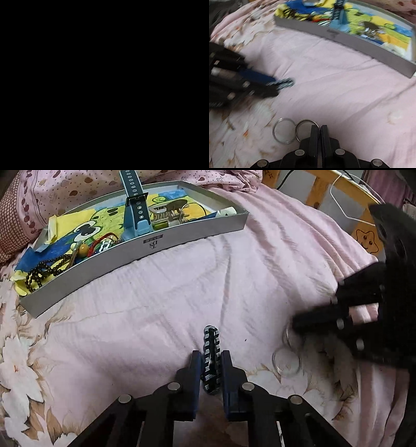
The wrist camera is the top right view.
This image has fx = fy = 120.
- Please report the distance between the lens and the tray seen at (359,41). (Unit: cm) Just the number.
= 18.4
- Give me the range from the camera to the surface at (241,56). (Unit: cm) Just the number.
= 15.8
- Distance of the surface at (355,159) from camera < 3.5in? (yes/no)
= Yes.
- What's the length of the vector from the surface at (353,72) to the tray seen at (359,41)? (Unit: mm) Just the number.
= 60
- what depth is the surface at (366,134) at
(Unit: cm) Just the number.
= 11.2
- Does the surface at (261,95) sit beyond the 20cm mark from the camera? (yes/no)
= No.
